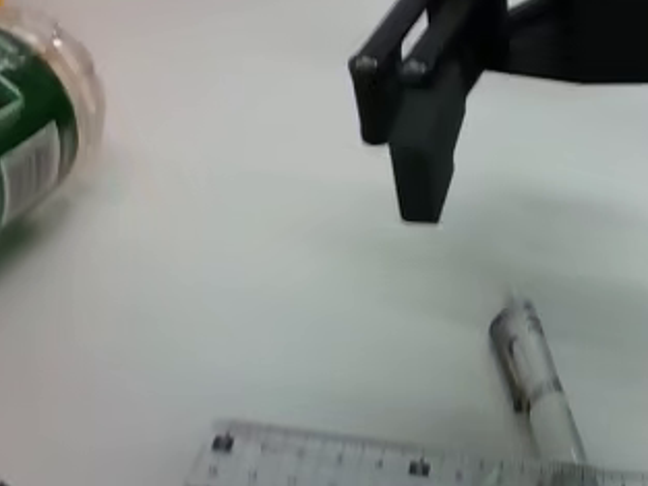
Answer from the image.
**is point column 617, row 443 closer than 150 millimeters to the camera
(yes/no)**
No.

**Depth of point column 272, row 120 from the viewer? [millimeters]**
504 millimeters.

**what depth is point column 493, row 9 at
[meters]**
Its depth is about 0.28 meters.

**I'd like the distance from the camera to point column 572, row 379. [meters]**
Estimated at 0.37 meters.

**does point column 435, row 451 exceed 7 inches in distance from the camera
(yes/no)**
Yes.

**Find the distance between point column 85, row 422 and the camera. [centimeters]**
I'd say 32 centimeters.

